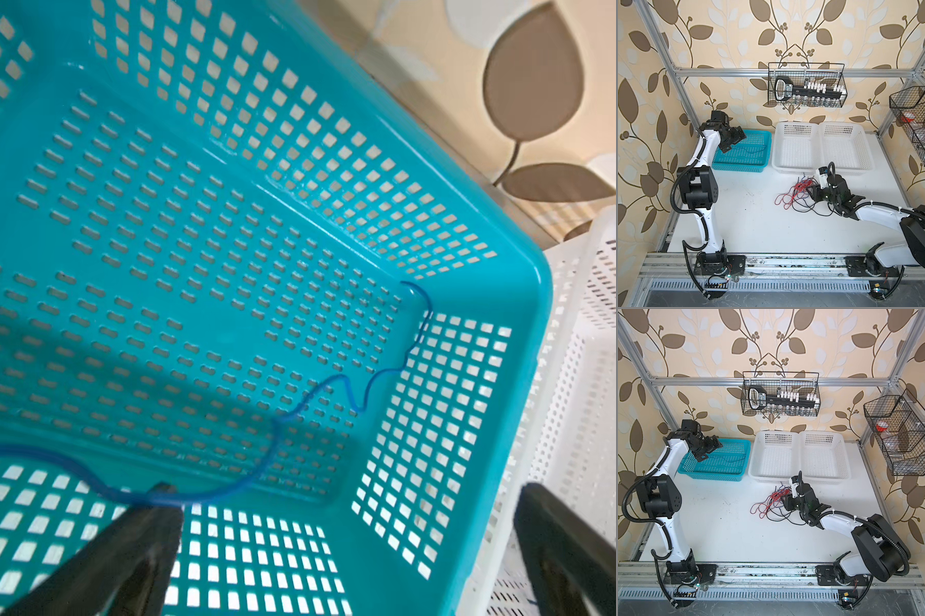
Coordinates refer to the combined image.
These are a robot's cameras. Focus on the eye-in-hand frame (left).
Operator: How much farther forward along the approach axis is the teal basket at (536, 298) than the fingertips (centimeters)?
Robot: About 14.9 centimeters.
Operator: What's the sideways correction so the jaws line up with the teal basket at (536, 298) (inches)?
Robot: 5.1 inches to the right.
